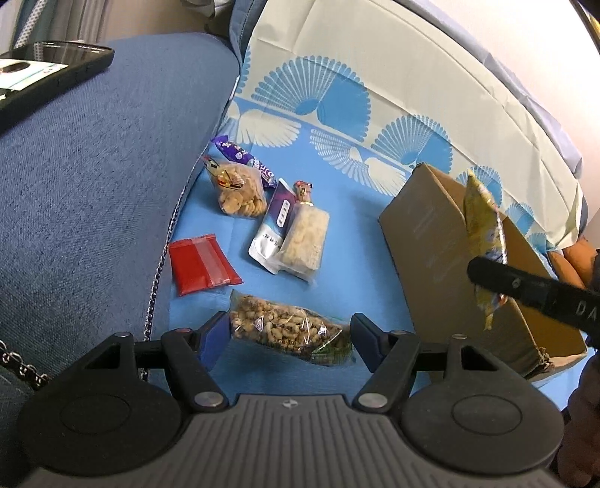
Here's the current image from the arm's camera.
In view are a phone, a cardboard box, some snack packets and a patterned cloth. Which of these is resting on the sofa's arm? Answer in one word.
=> Phone
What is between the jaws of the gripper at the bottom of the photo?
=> A clear bag of small, light brown snack pieces is between the jaws.
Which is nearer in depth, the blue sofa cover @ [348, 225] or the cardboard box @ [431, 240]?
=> cardboard box
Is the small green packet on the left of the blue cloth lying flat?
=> It's lying flat, but it's red, not green.
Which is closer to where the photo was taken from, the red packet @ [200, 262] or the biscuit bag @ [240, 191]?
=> red packet
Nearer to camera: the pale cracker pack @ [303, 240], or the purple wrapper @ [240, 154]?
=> pale cracker pack
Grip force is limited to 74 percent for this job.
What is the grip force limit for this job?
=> The grip force limit is 74 percent.
